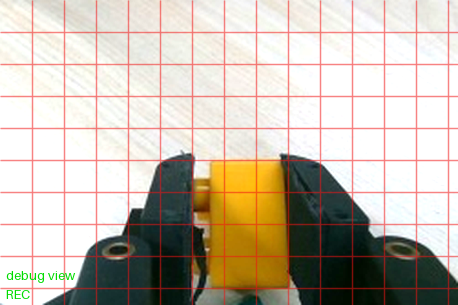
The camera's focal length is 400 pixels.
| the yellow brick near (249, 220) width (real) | 17mm |
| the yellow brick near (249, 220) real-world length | 30mm |
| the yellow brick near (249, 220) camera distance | 92mm |
